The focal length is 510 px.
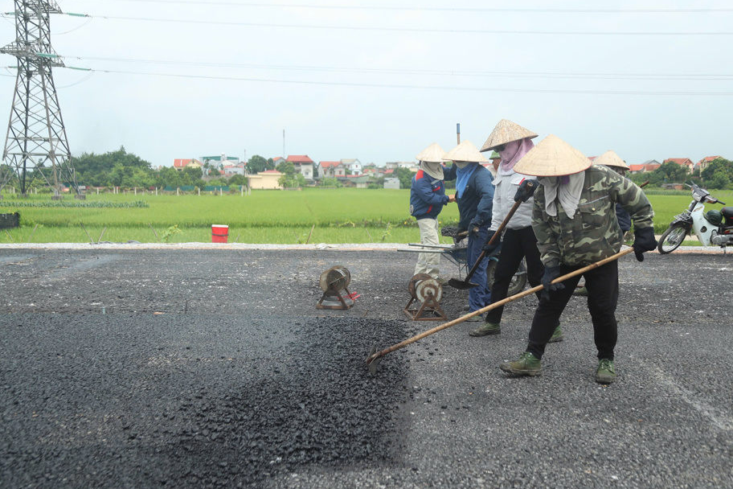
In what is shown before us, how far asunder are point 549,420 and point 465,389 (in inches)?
22.9

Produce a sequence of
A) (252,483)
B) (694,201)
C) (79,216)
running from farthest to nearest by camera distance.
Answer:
(79,216) → (694,201) → (252,483)

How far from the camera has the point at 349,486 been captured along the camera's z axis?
230cm

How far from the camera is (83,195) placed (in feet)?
84.7

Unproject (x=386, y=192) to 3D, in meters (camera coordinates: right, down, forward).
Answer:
(1.82, -4.60, 45.19)

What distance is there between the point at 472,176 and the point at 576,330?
1.78 meters

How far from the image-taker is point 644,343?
4205mm

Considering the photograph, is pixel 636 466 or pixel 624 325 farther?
pixel 624 325

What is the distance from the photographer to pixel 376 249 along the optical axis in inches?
373

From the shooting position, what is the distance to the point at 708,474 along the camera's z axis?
2363 millimetres

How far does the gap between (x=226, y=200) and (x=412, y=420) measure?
3025 centimetres

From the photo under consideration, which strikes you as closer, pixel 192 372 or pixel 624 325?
pixel 192 372

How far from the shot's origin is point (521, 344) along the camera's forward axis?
4.19 m

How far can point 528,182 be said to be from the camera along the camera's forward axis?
3818mm

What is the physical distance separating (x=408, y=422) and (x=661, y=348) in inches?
96.4

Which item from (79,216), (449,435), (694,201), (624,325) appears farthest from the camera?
(79,216)

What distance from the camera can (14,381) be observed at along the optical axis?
344cm

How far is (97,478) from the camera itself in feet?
7.75

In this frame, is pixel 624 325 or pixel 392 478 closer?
pixel 392 478

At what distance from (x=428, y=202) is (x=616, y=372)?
113 inches

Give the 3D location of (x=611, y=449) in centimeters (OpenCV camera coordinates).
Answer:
(125, 104, 258)

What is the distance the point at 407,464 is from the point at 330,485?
1.31 ft

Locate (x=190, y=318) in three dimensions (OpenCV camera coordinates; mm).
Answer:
(-1738, 728, 5026)
